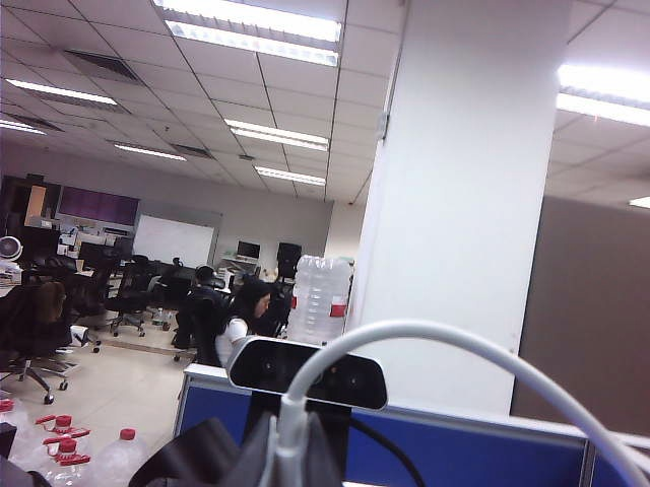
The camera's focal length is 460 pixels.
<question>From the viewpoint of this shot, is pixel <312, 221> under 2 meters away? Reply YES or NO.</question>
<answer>NO</answer>
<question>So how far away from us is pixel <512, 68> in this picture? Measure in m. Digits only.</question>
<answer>1.78</answer>
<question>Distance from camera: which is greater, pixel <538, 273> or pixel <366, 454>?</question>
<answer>pixel <538, 273></answer>
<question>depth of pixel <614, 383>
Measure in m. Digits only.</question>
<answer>1.60</answer>
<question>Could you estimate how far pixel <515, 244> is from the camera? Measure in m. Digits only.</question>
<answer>1.70</answer>
